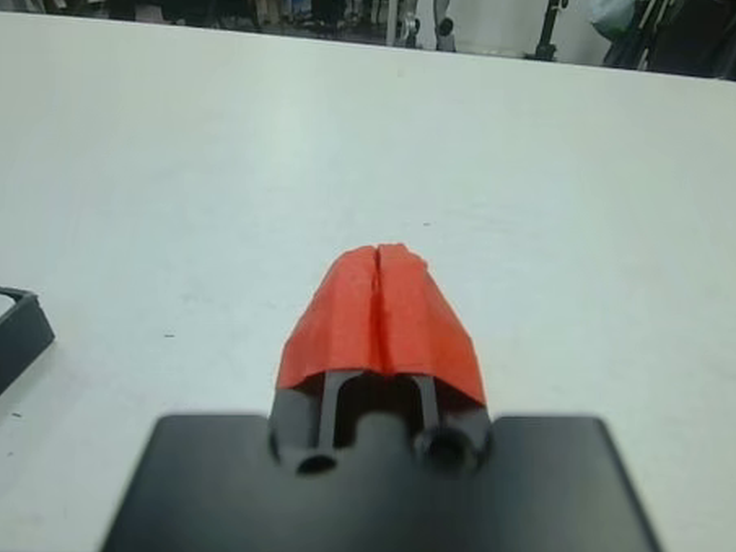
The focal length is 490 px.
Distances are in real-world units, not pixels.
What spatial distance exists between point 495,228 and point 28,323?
0.209 meters

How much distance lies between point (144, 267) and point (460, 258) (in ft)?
0.464

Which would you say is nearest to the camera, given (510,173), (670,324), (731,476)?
(731,476)

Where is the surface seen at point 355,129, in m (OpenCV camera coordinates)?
(-0.009, -0.111, 0.375)

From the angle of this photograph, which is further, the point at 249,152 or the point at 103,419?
the point at 249,152

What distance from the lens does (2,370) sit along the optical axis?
150mm

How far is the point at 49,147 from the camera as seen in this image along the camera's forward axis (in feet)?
1.014

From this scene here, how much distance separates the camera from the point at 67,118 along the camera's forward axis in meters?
0.355

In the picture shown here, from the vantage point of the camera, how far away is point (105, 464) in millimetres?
132

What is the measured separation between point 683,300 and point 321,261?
16.3 cm

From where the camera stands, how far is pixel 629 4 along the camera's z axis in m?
2.741

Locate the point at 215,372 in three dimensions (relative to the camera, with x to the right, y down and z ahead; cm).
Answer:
(-5.1, 3.2, 16.3)

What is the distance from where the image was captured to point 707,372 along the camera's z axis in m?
0.177

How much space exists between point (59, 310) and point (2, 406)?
0.047 m

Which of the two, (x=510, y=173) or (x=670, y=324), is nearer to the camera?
(x=670, y=324)

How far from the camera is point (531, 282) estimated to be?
0.718ft

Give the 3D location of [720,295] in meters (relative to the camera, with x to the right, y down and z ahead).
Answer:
(0.161, 0.009, 0.219)

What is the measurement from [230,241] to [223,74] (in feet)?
1.043

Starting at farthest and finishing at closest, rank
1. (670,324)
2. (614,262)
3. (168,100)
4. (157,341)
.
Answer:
(168,100), (614,262), (670,324), (157,341)

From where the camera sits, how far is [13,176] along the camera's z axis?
274 millimetres

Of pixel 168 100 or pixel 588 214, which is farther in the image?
pixel 168 100

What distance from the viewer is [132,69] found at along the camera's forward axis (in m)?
0.477

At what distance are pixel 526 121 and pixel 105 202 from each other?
1.090 ft
